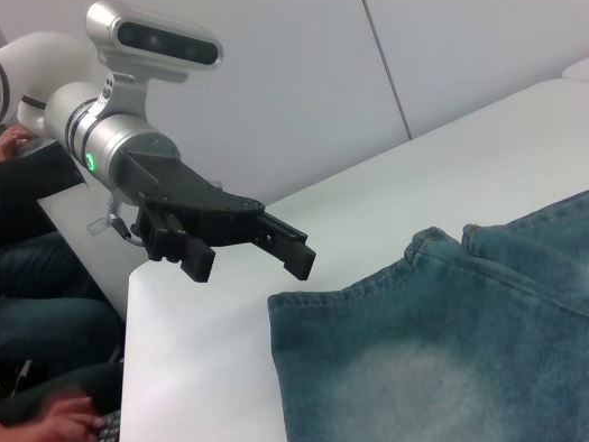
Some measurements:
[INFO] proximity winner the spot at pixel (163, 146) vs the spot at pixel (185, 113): spot at pixel (163, 146)
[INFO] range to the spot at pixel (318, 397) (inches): 18.1
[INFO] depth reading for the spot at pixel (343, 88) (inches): 33.3
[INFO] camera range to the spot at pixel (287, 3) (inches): 31.3
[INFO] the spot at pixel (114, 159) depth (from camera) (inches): 19.0
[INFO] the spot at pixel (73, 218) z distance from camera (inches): 36.5
